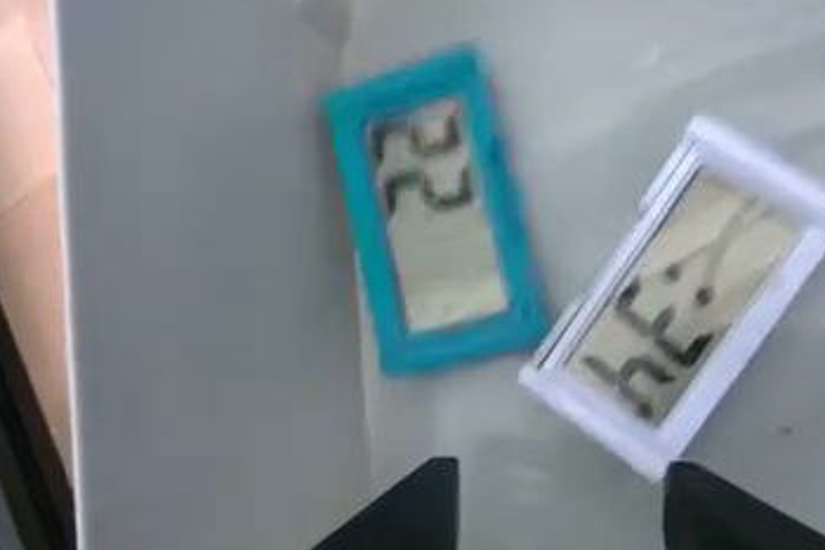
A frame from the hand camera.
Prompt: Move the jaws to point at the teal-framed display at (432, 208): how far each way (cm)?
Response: left: 2.2; up: 3.0

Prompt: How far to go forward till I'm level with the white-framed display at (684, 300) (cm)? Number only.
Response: 4.5

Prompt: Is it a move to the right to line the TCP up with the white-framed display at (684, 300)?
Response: Yes.

